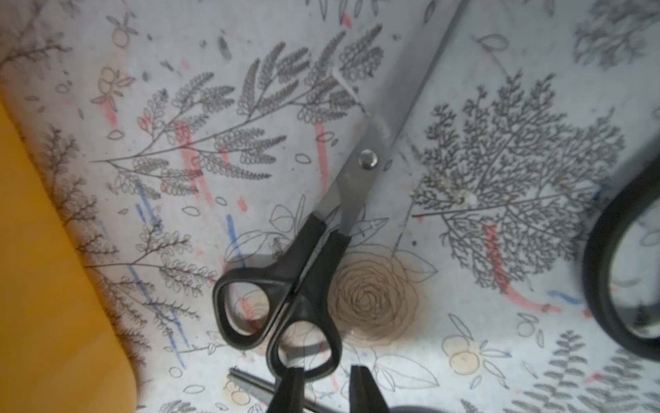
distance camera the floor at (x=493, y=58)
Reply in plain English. Close to 0.083 m.
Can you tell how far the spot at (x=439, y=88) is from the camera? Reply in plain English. Roughly 0.086 m from the viewpoint.
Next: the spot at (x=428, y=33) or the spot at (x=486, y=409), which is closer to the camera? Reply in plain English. The spot at (x=428, y=33).
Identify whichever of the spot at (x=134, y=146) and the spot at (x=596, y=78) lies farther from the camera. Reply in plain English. The spot at (x=134, y=146) is the more distant one.
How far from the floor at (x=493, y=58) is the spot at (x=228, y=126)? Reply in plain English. Around 0.084 m.
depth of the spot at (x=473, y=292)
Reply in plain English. It's roughly 0.099 m from the lens.
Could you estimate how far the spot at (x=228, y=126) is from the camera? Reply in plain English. Its depth is about 0.097 m.
